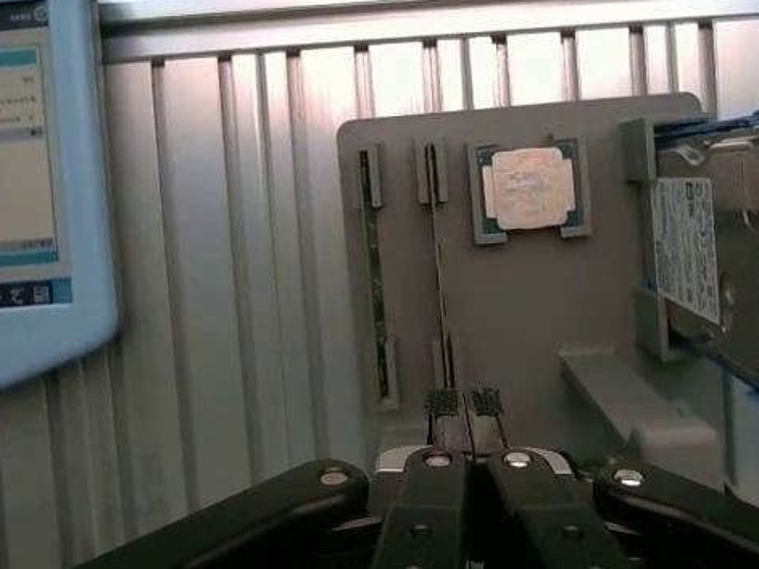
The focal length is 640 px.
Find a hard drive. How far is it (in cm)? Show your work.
Position in the image: (753, 268)
Opposite edges: (751, 126), (756, 389)
Size in pixels = sqrt((756 - 751)^2 + (389 - 126)^2) = 263 px
True size ≈ 10.1 cm
Distance = focal length * true size / size in pixels = 640 * 10.1 / 263 = 24.6 cm
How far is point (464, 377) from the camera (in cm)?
36.2
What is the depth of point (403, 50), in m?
0.37
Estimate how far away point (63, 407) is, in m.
0.37
